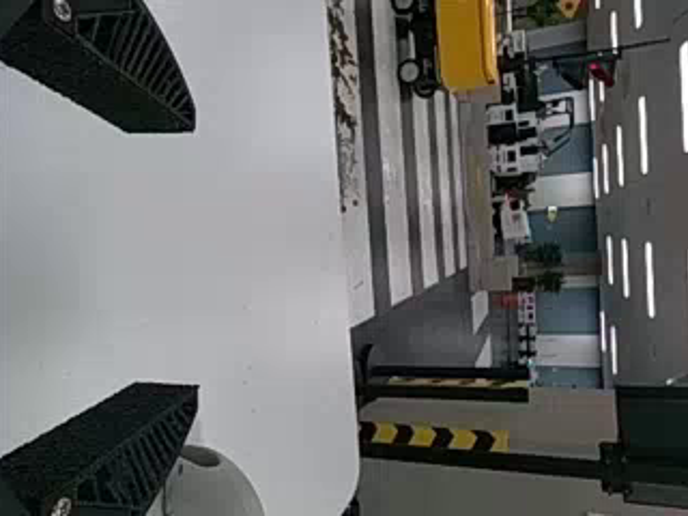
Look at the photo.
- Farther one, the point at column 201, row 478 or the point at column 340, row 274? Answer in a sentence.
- Between the point at column 201, row 478 and the point at column 340, row 274, the object deeper in the scene is the point at column 340, row 274.
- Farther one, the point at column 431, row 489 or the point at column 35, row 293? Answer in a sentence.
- Between the point at column 431, row 489 and the point at column 35, row 293, the object deeper in the scene is the point at column 431, row 489.
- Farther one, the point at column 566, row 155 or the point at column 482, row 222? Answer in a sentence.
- Between the point at column 566, row 155 and the point at column 482, row 222, the object deeper in the scene is the point at column 566, row 155.
